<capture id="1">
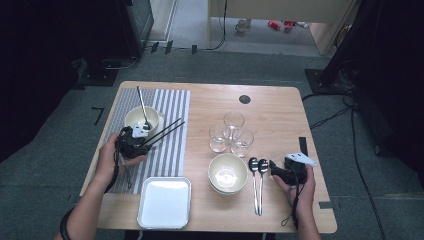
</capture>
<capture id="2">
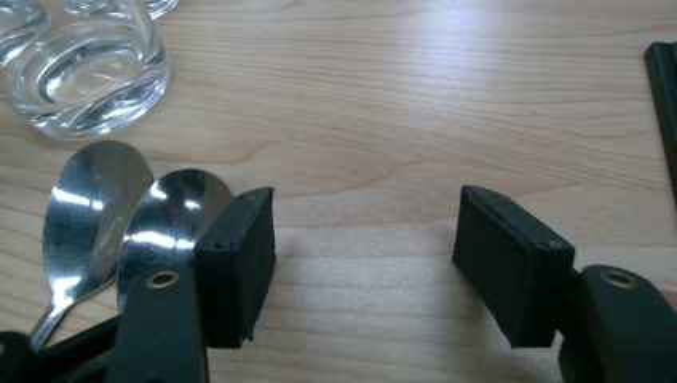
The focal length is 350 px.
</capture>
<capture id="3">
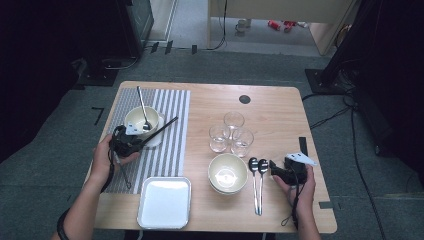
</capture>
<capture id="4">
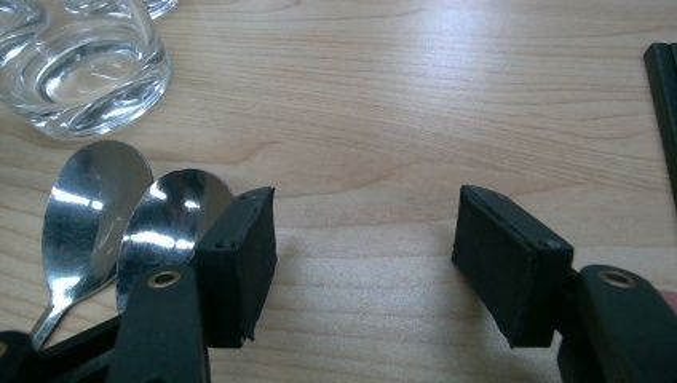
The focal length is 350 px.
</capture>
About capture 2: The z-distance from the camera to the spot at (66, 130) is 14 cm.
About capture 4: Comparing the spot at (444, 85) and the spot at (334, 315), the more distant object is the spot at (444, 85).
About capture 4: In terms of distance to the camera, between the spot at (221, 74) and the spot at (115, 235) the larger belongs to the spot at (221, 74).
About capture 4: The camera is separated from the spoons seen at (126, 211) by 11 cm.
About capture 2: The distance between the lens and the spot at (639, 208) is 11 cm.
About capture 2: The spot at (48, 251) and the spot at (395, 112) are 13 cm apart.
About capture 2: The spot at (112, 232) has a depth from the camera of 10 cm.
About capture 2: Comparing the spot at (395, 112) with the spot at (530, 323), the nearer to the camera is the spot at (530, 323).
